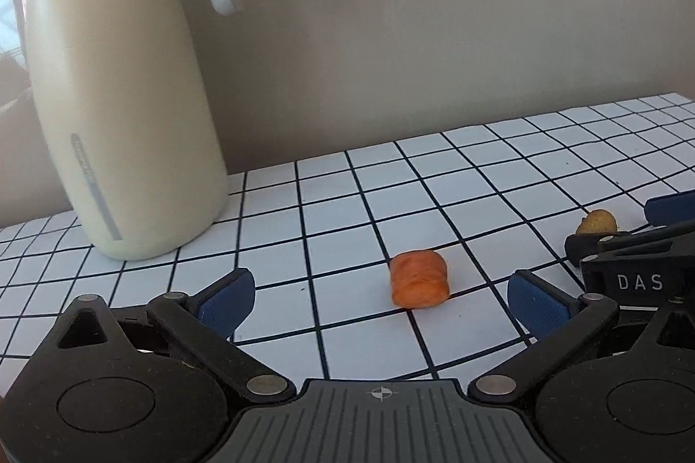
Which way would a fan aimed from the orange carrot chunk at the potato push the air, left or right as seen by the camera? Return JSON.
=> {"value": "right"}
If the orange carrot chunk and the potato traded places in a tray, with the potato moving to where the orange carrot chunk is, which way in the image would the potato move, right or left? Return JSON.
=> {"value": "left"}
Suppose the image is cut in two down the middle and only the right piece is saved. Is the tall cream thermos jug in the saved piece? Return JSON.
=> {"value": "no"}
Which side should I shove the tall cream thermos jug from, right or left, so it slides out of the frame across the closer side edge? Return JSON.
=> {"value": "right"}
